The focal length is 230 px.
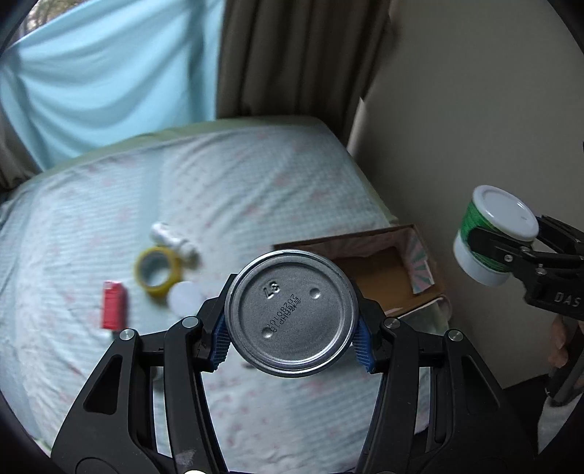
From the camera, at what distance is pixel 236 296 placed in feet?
0.290

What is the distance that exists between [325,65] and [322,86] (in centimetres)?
9.6

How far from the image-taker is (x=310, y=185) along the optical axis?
23.78 inches

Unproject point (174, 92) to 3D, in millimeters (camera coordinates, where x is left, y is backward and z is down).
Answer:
(505, -750, -572)

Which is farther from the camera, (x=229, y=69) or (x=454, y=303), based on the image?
(x=229, y=69)

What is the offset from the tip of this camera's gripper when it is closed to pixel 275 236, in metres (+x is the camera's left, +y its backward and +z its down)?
(0.038, -0.375, -0.010)

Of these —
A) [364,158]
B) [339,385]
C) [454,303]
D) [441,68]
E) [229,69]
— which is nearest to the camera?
[339,385]

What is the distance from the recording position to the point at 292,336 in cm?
8.4

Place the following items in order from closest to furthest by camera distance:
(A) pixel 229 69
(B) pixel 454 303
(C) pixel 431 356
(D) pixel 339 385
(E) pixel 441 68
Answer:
(C) pixel 431 356
(D) pixel 339 385
(E) pixel 441 68
(B) pixel 454 303
(A) pixel 229 69

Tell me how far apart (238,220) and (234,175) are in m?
0.145

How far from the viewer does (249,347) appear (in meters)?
0.080

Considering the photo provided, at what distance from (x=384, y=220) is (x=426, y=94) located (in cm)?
42.6

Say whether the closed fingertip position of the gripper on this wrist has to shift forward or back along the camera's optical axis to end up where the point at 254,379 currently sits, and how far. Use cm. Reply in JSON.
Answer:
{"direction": "forward", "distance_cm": 20.4}

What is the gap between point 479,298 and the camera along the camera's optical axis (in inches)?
18.20

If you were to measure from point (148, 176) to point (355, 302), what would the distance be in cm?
65.6

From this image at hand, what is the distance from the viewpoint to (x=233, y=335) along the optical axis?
0.268 feet

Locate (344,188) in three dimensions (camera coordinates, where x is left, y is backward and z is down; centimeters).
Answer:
(-14.6, -61.4, -10.3)

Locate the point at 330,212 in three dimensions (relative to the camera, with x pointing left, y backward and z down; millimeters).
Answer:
(-98, -562, -33)

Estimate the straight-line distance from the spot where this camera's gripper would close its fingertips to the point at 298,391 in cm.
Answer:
33.3

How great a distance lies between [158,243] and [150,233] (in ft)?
0.193

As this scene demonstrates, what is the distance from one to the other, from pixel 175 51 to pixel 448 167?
41.52 inches

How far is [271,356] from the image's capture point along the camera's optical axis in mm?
80

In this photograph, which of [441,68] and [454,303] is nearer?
[441,68]

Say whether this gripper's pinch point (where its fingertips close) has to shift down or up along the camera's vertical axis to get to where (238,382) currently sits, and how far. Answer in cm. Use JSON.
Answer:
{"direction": "down", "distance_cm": 25.1}

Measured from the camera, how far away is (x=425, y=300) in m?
0.354

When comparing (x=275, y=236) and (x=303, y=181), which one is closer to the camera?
(x=275, y=236)

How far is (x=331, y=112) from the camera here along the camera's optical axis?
2.793 ft
